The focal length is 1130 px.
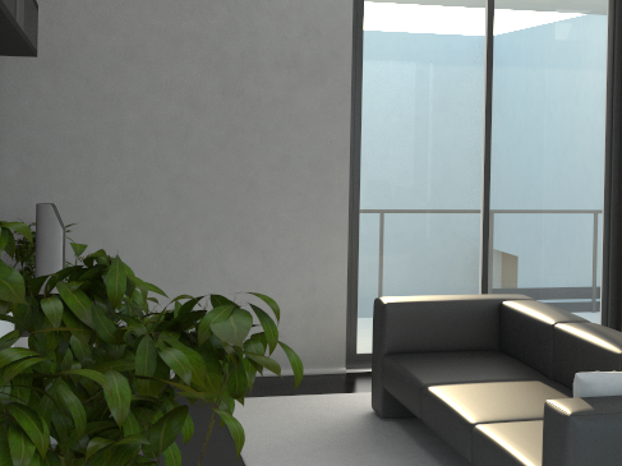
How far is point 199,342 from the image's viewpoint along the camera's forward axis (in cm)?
130

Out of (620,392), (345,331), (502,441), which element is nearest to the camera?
(620,392)

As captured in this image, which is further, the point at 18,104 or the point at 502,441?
the point at 18,104

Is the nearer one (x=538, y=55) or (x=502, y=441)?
(x=502, y=441)

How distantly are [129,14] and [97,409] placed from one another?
6.26m

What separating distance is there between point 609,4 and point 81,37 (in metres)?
3.64

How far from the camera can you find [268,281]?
24.4 feet

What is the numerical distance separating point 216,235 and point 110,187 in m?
0.73

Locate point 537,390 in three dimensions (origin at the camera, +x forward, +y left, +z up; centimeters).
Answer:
(532, -106, -74)

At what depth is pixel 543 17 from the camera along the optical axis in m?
7.76

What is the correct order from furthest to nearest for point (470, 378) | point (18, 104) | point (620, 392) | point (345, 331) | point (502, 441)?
point (345, 331) → point (18, 104) → point (470, 378) → point (502, 441) → point (620, 392)

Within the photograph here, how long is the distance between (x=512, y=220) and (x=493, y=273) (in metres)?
0.40

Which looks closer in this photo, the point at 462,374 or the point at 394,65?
the point at 462,374

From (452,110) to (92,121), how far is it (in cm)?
238

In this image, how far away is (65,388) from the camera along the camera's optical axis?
110 cm

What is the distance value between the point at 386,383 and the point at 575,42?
10.2 feet

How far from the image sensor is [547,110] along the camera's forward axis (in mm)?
7827

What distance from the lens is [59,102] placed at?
7.09m

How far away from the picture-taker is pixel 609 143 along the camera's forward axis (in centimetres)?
793

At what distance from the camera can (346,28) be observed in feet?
24.2

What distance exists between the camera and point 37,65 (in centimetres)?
704

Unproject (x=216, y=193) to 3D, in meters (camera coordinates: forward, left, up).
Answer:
(7.32, 0.60, 0.26)

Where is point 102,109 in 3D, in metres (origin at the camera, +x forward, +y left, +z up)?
(7.14, 1.28, 0.77)
